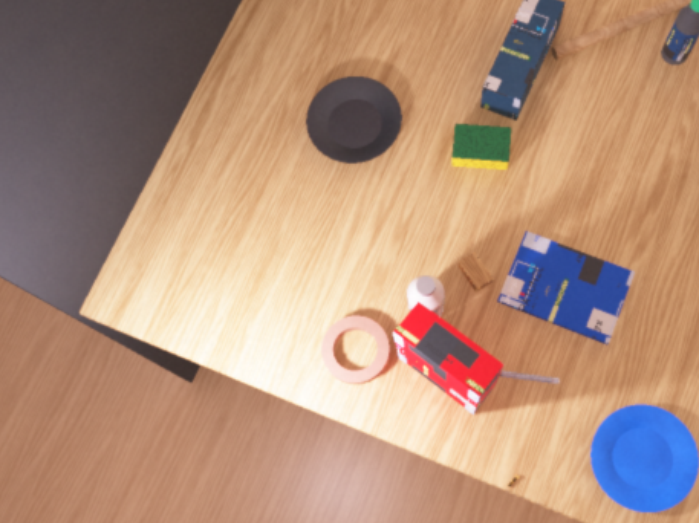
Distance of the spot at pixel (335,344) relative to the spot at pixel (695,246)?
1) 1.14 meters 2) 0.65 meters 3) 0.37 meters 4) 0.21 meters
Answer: 2)
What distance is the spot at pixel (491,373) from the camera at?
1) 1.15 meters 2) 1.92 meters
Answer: 1)
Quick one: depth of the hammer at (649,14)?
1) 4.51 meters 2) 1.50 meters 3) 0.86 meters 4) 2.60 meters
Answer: 2)
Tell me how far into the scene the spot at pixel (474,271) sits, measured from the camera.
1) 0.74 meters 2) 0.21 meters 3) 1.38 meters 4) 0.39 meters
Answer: 3)
